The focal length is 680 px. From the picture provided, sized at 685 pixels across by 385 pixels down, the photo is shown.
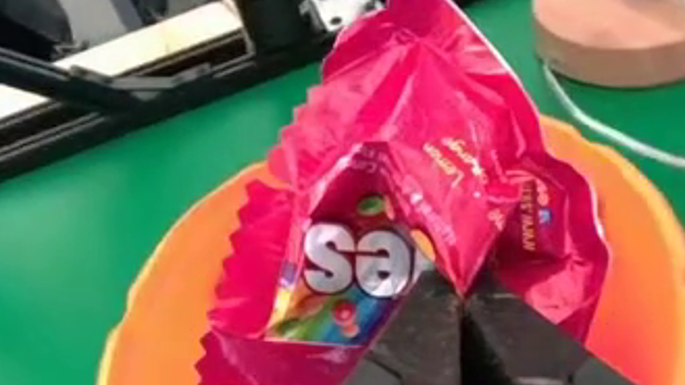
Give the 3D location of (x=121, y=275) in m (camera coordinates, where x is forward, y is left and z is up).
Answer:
(0.442, 0.140, -0.053)

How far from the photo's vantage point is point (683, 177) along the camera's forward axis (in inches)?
14.43

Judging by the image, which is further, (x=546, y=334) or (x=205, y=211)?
(x=205, y=211)

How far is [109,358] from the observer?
0.682ft

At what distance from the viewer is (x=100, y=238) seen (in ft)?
1.56

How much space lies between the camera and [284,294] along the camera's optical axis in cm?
12.5

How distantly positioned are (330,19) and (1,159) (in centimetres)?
29.1

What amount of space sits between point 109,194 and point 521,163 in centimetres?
44.6

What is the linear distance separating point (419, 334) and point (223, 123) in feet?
1.54

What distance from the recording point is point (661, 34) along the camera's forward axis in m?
0.41

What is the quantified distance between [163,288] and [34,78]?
368 millimetres

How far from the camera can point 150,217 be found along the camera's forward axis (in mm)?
476

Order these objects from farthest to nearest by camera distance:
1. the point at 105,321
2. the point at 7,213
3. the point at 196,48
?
the point at 196,48 > the point at 7,213 > the point at 105,321

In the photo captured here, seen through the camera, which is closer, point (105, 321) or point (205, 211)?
point (205, 211)

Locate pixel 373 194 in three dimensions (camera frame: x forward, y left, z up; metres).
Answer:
(0.120, -0.006, 0.000)

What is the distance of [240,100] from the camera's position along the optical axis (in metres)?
0.55

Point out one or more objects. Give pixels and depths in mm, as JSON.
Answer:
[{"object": "shiny red candy packet", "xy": [411, 180], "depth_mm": 112}]

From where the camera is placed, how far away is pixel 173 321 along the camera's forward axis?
9.12 inches
